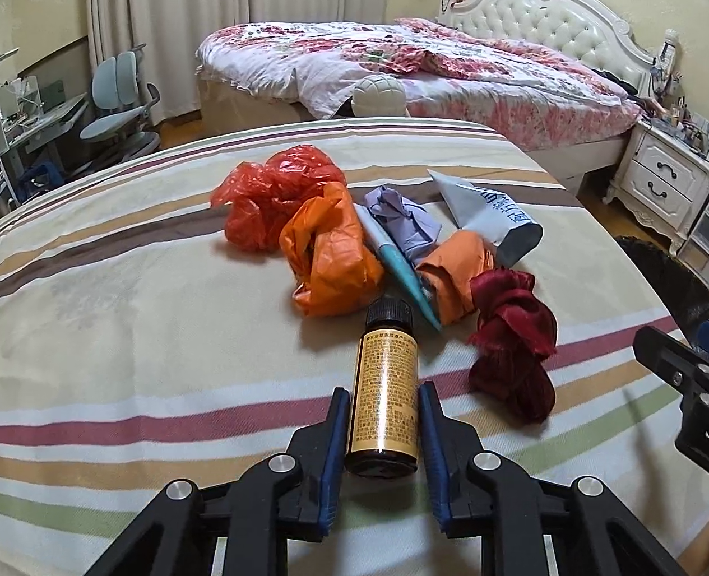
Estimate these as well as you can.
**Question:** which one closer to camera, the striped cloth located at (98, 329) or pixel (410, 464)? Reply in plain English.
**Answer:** Of pixel (410, 464) and the striped cloth located at (98, 329), the one nearer the lens is pixel (410, 464).

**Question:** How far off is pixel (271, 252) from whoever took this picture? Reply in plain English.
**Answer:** Pixel (271, 252) is at a depth of 18.9 cm.

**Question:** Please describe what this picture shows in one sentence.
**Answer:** A black two-jawed gripper is positioned around a small bottle with a gold label on a striped tablecloth, with several crumpled items behind it and a bed with floral bedding in the background.

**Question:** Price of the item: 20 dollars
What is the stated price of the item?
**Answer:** 20 dollars

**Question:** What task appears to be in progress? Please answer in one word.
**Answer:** Grasping

